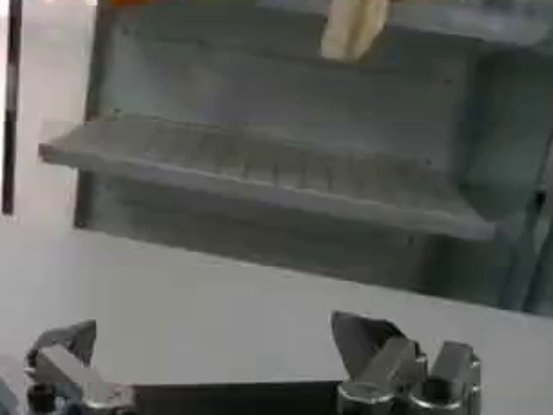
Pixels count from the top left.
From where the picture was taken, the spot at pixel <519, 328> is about 0.61 metres away.
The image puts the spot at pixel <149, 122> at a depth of 1.49 metres.
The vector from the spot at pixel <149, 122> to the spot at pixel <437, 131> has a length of 0.70 metres.
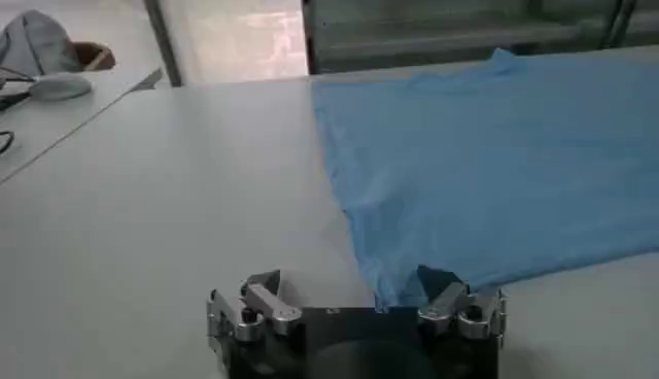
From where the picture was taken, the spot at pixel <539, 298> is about 0.21 metres away.
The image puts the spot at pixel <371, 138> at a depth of 0.40 metres.
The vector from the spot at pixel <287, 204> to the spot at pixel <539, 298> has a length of 0.20 metres.
